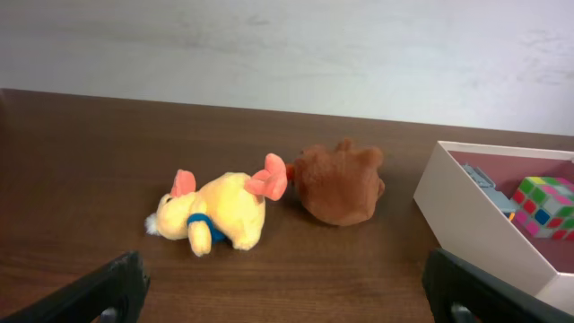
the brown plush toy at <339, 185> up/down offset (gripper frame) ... Down 9 centimeters.
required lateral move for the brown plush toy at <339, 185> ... Right.
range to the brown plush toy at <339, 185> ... 33 centimeters.
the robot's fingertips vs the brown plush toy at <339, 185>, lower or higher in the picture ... Lower.
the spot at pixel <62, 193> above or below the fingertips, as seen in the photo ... Above.
